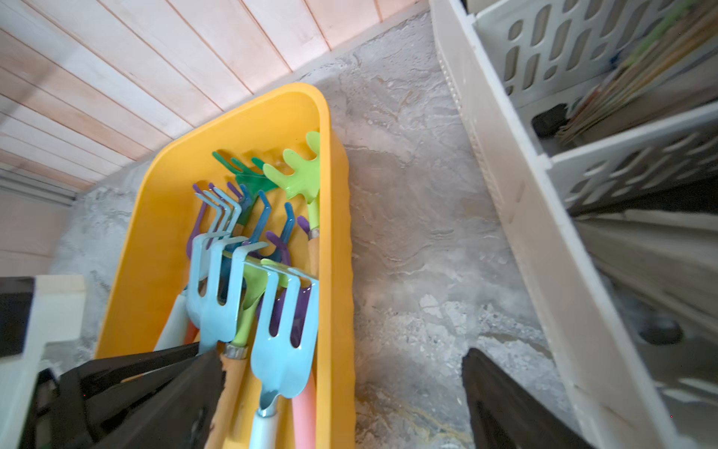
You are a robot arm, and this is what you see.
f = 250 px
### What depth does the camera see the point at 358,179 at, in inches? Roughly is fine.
9 in or so.

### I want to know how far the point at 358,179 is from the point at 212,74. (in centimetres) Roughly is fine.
My estimate is 30 cm.

